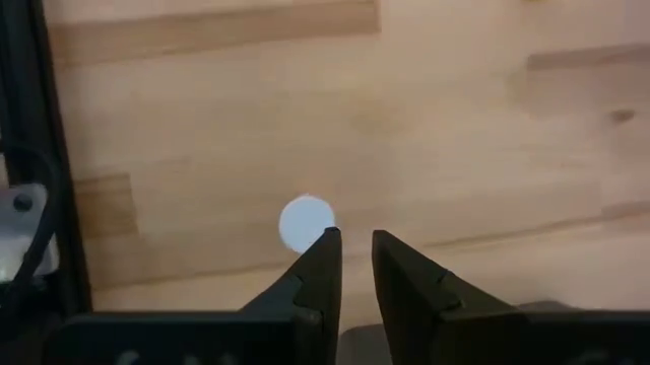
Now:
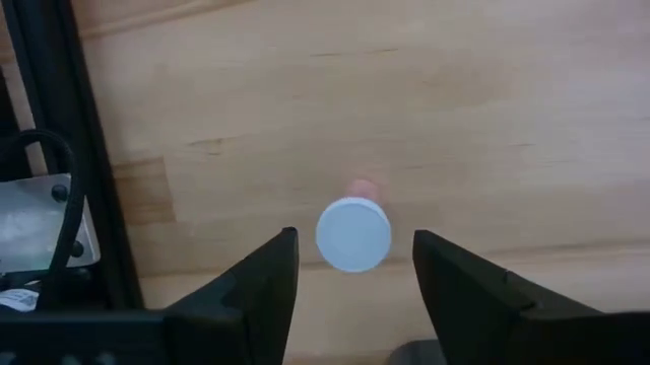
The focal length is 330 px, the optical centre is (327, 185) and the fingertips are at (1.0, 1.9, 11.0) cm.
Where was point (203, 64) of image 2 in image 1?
[172, 96]
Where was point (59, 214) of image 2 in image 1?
[25, 223]
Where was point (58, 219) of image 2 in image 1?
[23, 228]
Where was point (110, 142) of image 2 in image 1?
[74, 158]
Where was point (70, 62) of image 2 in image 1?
[43, 86]
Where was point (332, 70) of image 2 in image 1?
[281, 106]
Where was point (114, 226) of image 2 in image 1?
[72, 238]
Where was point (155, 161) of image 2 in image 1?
[121, 177]
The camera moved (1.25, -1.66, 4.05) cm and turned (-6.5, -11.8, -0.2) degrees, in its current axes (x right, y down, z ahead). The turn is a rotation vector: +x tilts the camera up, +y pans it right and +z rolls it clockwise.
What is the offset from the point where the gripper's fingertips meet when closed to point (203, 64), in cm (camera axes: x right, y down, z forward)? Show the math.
Same point in image 1: (172, 96)
Lens distortion: small
With the camera's turn undone = (172, 96) rotated by (6.5, 11.8, 0.2) degrees = (245, 62)
Disparity in x = 245 − 203 = 42 px
Pixels from centre = 245 − 327 = -82 px
Depth = (focal length × move right − pixels from centre × move ahead) ÷ disparity = (330 × 1.25 − (-82) × 4.05) ÷ 42 = (412.5 − (-332.1)) ÷ 42 = 744.6 ÷ 42 = 17.7 cm
Right of the camera = (x − centre x) × depth ÷ focal length = (203 − 327) × 17.7 ÷ 330 = -6.7 cm
Down from the camera = (y − centre y) × depth ÷ focal length = (64 − 185) × 17.7 ÷ 330 = -6.5 cm
From the fingertips = (right, down, depth) − fingertips = (-6.7, -6.5, 17.7) − (1.0, 1.9, 11.0) = (-7.7, -8.4, 6.7) cm
If I closed now, would that point be between the fingertips? no
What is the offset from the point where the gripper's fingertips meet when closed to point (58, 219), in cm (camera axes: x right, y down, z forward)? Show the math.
Same point in image 1: (23, 228)
Lens distortion: small
With the camera's turn undone = (23, 228) rotated by (6.5, 11.8, 0.2) degrees = (131, 186)
Disparity in x = 131 − 58 = 73 px
Pixels from centre = 131 − 327 = -196 px
Depth = (focal length × move right − pixels from centre × move ahead) ÷ disparity = (330 × 1.25 − (-196) × 4.05) ÷ 73 = (412.5 − (-793.8)) ÷ 73 = 1206.3 ÷ 73 = 16.5 cm
Right of the camera ≈ -13.6 cm
Down from the camera ≈ 1.7 cm
From the fingertips = (right, down, depth) − fingertips = (-13.6, 1.7, 16.5) − (1.0, 1.9, 11.0) = (-14.6, -0.2, 5.5) cm
If I closed now, would that point be between the fingertips? no
